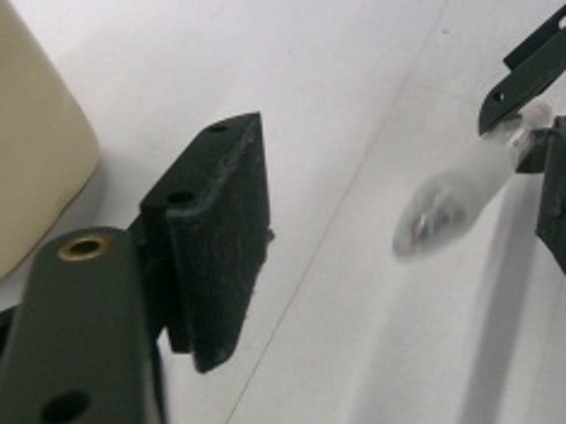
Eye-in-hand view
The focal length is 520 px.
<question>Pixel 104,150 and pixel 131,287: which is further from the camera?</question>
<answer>Pixel 104,150.</answer>
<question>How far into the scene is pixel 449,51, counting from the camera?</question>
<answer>25.4 centimeters.</answer>
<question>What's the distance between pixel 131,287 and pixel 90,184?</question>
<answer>17.5 centimeters.</answer>
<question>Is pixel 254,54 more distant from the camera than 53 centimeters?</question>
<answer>No.</answer>
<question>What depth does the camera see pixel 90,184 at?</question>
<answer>23.7 centimeters.</answer>
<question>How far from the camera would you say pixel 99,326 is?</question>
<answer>6.7 centimeters.</answer>
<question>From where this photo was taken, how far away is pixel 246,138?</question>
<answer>10.5 centimeters.</answer>
